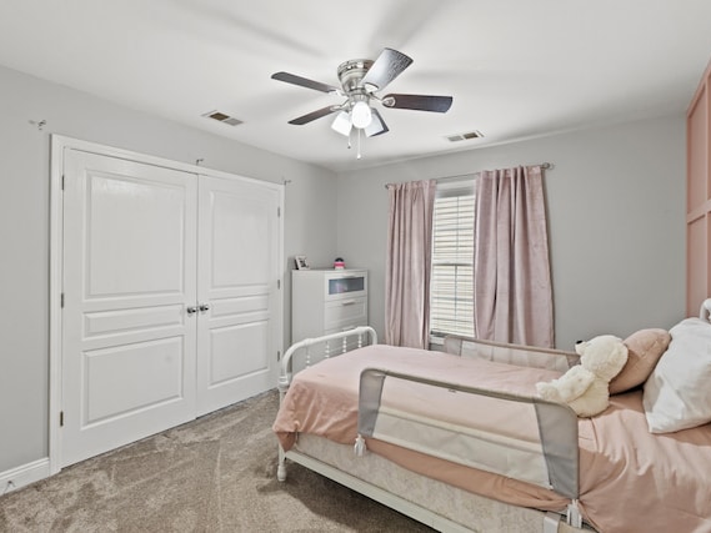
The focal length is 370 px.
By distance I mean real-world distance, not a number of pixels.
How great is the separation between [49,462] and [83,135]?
211 cm

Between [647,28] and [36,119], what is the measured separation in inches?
133

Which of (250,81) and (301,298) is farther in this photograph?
(301,298)

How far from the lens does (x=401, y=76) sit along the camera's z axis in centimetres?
224

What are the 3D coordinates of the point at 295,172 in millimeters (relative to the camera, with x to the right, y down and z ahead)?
(-665, -1032, 4084)

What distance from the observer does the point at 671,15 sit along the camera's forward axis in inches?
66.8

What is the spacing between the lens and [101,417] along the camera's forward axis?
2552mm

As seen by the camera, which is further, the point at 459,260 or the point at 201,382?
the point at 459,260

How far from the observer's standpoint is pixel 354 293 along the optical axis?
4130 millimetres

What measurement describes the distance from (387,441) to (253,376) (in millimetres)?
2172

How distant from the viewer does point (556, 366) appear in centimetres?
244

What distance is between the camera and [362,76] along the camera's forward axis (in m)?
2.07

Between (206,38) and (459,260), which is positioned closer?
(206,38)

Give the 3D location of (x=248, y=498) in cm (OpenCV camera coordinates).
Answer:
(-61, 131, 209)

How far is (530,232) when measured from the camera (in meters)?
3.30

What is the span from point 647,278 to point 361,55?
8.80 feet

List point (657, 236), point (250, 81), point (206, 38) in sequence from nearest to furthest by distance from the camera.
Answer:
point (206, 38) < point (250, 81) < point (657, 236)

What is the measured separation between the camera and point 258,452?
2.60 meters

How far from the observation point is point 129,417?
2.70 m

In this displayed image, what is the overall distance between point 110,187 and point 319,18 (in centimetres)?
188

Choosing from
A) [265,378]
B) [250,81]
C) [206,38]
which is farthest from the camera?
[265,378]

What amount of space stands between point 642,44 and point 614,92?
0.59m

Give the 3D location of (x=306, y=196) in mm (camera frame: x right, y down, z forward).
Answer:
(-559, -796, 4223)
